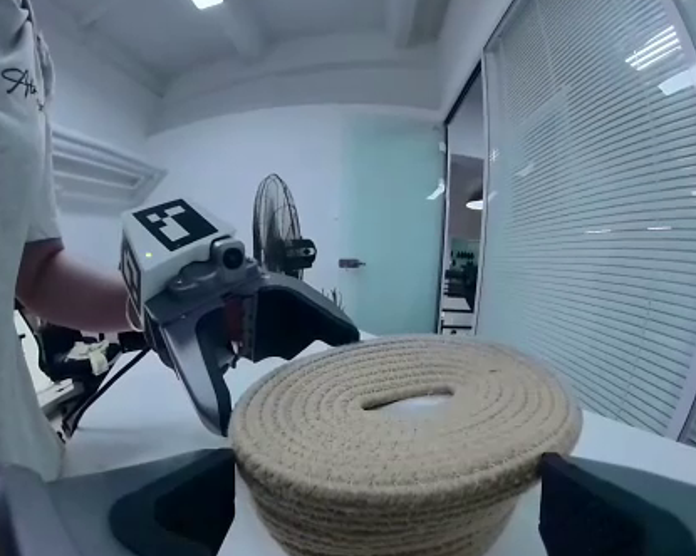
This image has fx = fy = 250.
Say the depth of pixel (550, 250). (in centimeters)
Along the camera's viewing axis, pixel (550, 250) is 72.8 centimeters out.
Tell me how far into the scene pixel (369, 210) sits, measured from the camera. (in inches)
In camera coordinates, pixel (369, 210) has a depth of 88.1 inches.
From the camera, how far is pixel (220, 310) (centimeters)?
Measured from the camera, pixel (220, 310) is 19.0 centimeters away.
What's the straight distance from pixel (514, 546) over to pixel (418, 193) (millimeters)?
The distance separating pixel (514, 546) and pixel (418, 193) is roughly 2366 millimeters.
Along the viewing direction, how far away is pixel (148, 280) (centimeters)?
The camera sees pixel (148, 280) at a depth of 15.6 centimeters.
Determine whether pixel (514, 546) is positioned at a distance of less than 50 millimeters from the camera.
Nope
